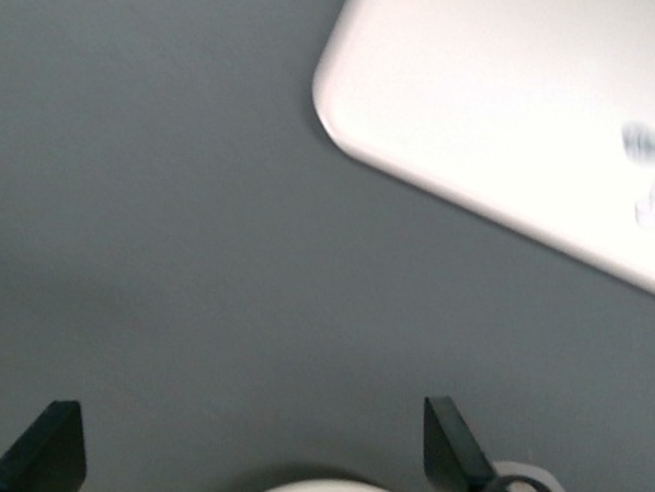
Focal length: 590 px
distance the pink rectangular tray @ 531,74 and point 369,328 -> That's roughly 19.0 cm.
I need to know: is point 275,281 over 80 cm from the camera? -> No.
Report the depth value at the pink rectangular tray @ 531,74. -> I'd estimate 36.6 cm.
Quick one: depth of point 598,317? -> 39.2 cm, roughly.
